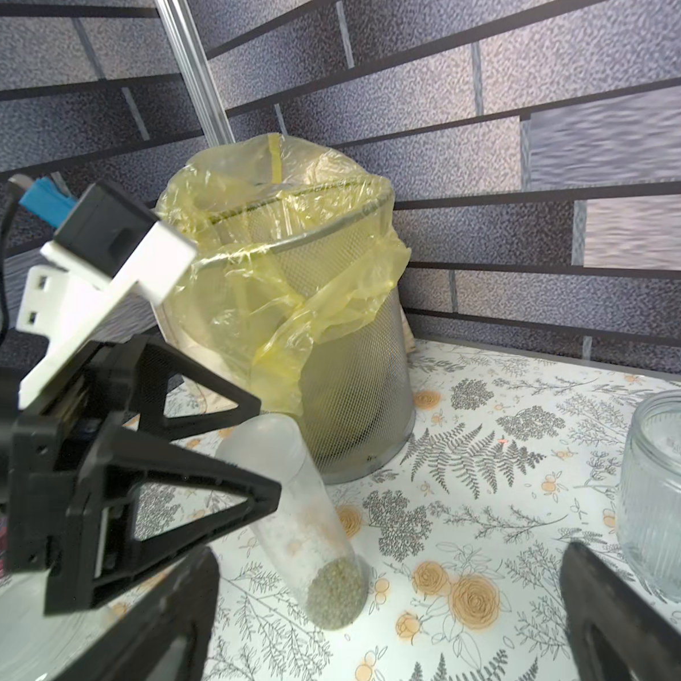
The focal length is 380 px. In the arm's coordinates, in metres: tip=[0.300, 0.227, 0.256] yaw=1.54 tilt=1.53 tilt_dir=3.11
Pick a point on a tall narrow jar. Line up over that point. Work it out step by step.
Tall narrow jar: at (304, 524)
Spot straight below the gripper: below the picture
Gap right in the picture ≈ -0.078 m
Gap up in the picture ≈ 0.112 m
Picture right, in the arm's axes = (cos(yaw), sin(yaw)) = (cos(1.54), sin(1.54)) = (0.031, 1.000)
Picture up, in the arm's axes = (-sin(yaw), cos(yaw)) = (-1.000, 0.031)
Move = gap right × picture right + gap up × picture up = -0.078 × (0.031, 1.000) + 0.112 × (-1.000, 0.031) = (-0.114, -0.075) m
New position = tip + move = (0.300, 0.227) + (-0.114, -0.075) = (0.186, 0.152) m
Length of the move = √((-0.114)² + (-0.075)²) = 0.136 m
Lined up before the move (within 0.02 m)? 0.136 ≥ 0.02, so no
